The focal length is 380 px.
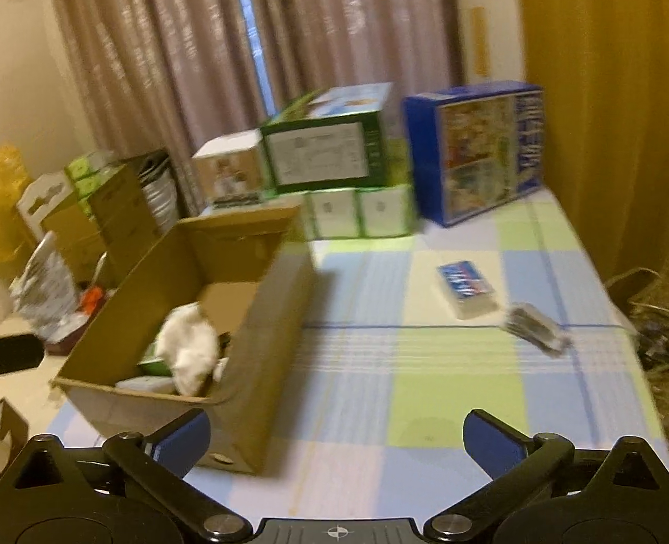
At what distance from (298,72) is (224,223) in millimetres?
1181

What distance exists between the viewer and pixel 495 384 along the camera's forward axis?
395mm

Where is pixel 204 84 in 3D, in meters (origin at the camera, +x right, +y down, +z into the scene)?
(-0.577, -0.863, 1.551)

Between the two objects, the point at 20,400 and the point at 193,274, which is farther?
the point at 20,400

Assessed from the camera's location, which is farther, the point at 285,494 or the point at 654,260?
the point at 654,260

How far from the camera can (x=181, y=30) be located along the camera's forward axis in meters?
1.39

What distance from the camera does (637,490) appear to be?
50 mm

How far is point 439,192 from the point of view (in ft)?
2.08

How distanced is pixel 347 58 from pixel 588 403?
1487mm

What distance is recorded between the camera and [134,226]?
1.41 meters

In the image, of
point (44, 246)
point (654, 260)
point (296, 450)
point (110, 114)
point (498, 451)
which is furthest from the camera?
point (110, 114)

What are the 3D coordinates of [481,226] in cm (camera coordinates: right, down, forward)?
(25.9, -8.5, 65.7)

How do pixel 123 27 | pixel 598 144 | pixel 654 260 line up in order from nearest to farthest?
pixel 598 144 → pixel 654 260 → pixel 123 27

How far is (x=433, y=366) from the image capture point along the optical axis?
43.6 centimetres

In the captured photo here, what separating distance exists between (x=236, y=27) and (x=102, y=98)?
2.825 feet

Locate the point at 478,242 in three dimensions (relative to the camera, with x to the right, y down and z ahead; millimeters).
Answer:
(239, -52, 618)

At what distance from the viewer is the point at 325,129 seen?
1.918 ft

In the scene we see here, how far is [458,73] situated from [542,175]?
901mm

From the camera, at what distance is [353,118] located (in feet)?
1.85

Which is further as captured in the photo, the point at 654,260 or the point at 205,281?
the point at 654,260

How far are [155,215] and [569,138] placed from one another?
1.60 metres

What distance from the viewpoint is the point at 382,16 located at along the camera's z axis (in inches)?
51.29

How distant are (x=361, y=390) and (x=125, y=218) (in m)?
1.30
